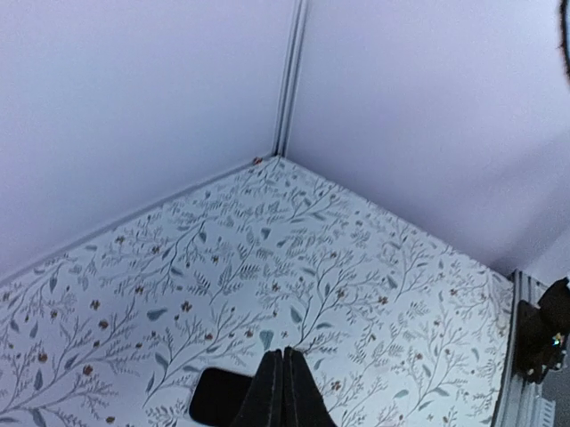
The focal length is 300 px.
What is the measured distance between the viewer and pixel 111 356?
322mm

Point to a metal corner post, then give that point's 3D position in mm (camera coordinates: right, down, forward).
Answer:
(289, 80), at (21, -345, 762)

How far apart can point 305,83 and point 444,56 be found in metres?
0.367

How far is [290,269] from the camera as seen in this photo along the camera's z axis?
50.7 centimetres

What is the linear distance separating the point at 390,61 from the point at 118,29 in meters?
0.551

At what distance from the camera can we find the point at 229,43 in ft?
1.859

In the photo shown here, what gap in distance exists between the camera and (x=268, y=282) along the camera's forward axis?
47.6 centimetres

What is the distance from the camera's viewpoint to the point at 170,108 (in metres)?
0.536

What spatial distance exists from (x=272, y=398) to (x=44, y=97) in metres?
0.486

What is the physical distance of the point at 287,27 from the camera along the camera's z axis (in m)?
0.675

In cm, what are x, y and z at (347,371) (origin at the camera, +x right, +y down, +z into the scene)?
(8.8, 21.8, 36.3)

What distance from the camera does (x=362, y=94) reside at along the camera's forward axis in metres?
0.674

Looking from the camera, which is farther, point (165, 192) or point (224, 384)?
point (165, 192)

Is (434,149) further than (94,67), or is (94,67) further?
(434,149)

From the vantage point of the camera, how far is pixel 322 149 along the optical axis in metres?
0.806

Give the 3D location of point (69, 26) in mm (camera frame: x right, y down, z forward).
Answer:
(-307, -265, 309)

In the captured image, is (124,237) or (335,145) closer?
(124,237)

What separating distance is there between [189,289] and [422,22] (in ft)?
2.242
